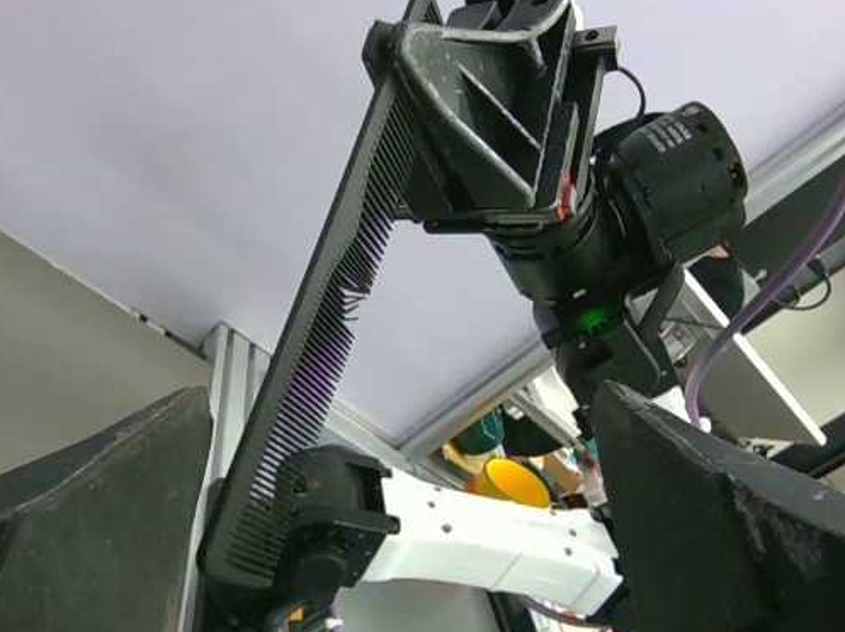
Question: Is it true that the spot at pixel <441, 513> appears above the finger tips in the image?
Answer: No

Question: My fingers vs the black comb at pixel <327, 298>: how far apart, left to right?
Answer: Left: 1.9 centimetres

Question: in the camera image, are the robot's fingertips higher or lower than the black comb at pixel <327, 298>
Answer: Lower

